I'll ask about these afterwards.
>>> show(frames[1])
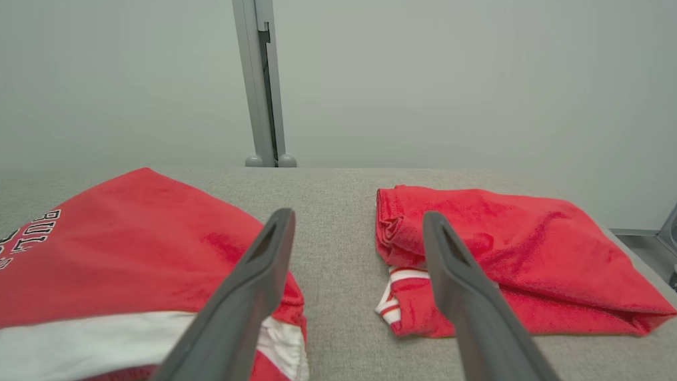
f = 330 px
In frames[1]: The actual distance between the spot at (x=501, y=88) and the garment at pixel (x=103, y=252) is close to 676 millimetres.
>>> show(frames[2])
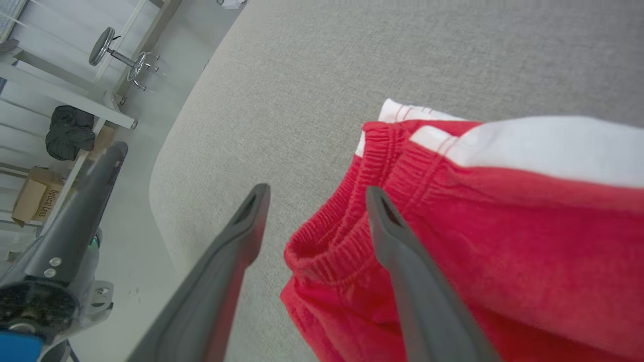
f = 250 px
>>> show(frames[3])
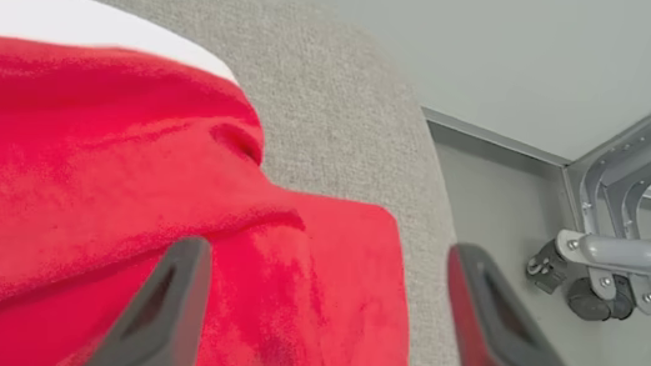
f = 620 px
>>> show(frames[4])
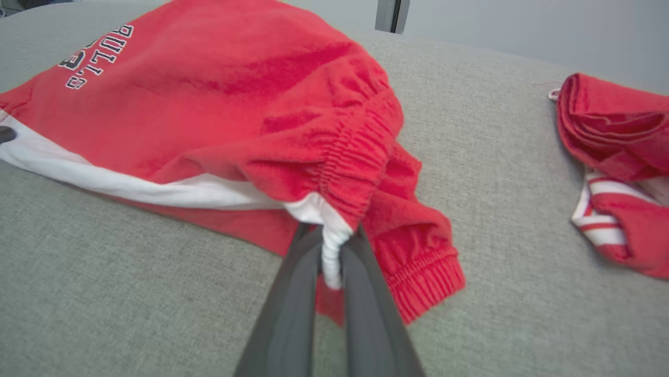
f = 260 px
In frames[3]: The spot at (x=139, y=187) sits 151 millimetres from the camera.
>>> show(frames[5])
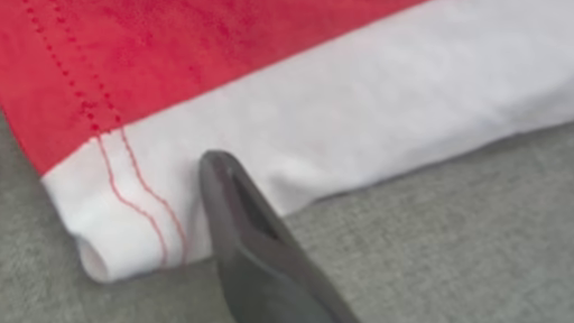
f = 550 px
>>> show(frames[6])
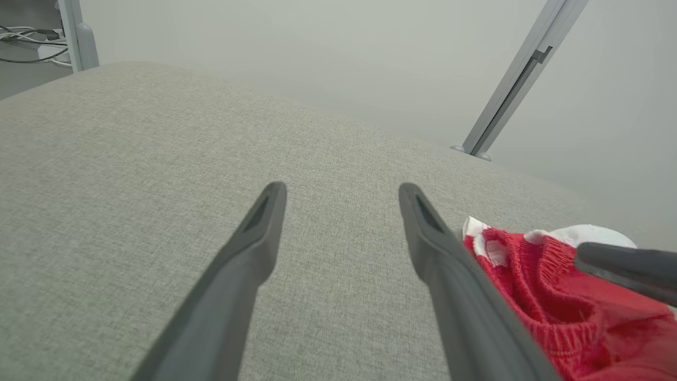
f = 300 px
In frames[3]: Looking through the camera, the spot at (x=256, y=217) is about 166 millimetres away.
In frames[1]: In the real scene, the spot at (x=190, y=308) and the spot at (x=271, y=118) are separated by 583 millimetres, point to point.
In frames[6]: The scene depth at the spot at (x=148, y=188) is 233 millimetres.
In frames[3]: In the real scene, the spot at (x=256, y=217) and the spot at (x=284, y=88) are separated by 115 millimetres, point to point.
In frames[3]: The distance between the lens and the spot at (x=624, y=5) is 637 millimetres.
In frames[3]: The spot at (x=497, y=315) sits 86 millimetres from the camera.
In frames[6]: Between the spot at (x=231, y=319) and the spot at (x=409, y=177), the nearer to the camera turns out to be the spot at (x=231, y=319).
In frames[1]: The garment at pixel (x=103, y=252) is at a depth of 190 millimetres.
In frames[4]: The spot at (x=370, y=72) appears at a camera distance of 105 millimetres.
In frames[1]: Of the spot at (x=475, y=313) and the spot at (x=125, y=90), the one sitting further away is the spot at (x=125, y=90).
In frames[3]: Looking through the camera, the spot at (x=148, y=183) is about 154 millimetres away.
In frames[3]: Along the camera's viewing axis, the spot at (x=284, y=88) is 270 millimetres out.
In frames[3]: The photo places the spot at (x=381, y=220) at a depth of 229 millimetres.
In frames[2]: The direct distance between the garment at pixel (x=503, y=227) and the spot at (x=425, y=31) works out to 168 millimetres.
